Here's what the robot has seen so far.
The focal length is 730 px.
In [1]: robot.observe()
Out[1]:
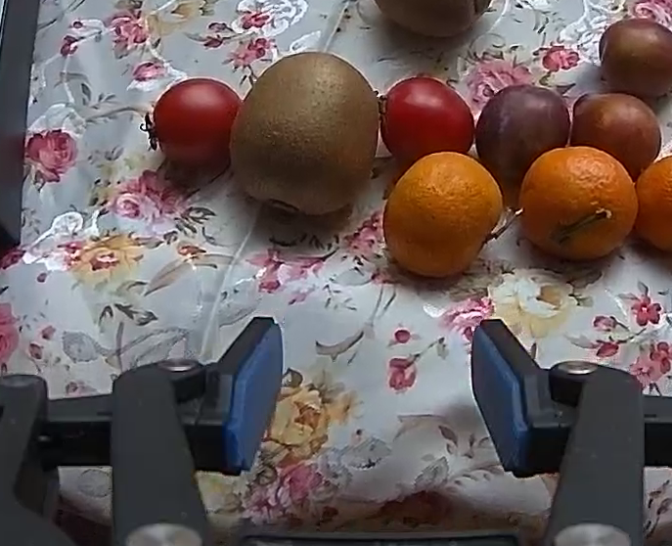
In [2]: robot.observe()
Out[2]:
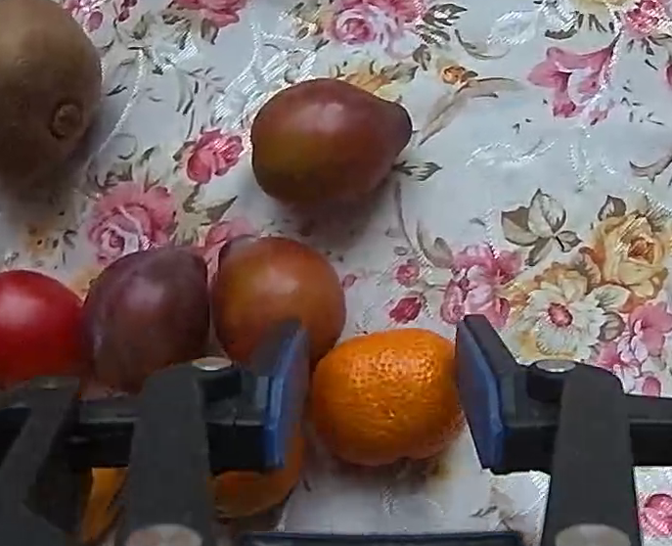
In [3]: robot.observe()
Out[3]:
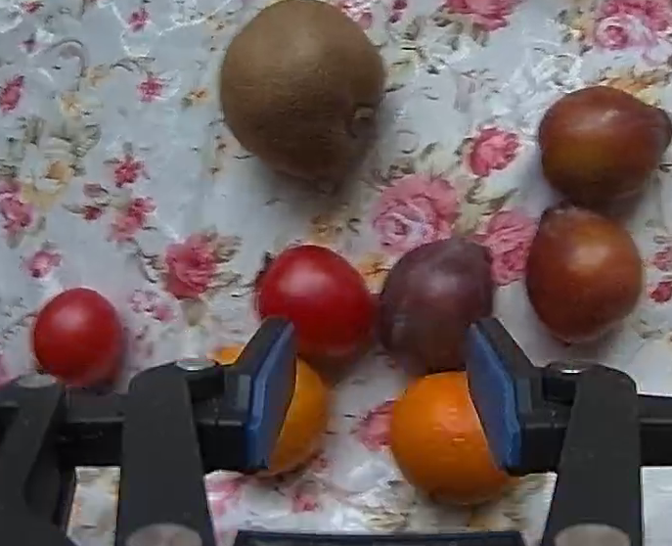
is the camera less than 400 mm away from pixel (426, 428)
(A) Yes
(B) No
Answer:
A
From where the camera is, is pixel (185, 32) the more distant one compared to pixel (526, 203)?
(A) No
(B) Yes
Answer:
B
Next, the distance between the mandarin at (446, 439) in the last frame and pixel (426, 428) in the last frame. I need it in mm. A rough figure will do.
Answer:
7 mm
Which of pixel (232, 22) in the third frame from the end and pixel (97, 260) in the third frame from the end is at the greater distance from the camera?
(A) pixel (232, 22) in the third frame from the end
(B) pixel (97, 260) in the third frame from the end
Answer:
A
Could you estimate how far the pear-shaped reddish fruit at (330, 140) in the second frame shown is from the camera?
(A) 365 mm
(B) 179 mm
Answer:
B
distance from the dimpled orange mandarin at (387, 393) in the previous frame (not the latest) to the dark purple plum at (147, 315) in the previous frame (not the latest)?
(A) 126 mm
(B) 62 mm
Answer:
B
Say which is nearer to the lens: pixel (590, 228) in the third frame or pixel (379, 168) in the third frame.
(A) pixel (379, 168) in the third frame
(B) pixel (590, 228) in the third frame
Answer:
B
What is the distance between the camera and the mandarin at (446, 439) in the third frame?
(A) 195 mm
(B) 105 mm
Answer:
A
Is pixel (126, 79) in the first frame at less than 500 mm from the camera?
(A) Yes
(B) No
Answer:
A
